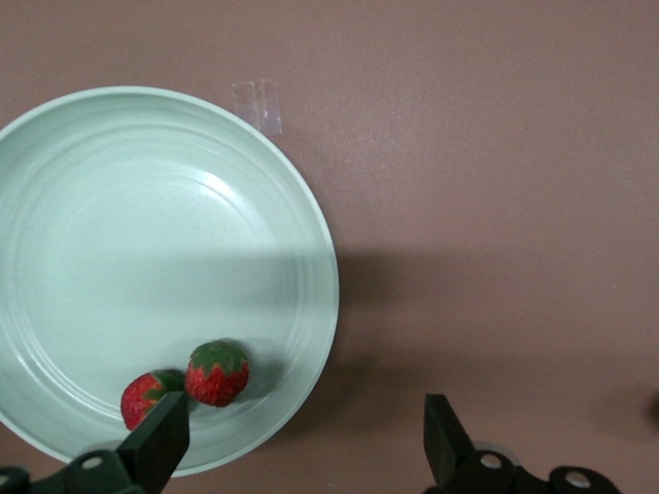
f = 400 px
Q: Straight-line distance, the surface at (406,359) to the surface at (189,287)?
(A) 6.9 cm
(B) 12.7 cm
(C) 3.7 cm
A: (B) 12.7 cm
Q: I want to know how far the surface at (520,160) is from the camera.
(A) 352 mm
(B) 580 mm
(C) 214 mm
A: (C) 214 mm
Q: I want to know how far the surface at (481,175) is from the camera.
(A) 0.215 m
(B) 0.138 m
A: (A) 0.215 m
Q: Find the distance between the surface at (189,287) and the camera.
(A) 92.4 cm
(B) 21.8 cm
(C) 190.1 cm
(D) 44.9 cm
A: (B) 21.8 cm
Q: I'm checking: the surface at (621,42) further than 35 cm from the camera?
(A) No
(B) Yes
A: (A) No
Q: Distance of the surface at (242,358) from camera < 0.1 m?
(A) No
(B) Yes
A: (A) No
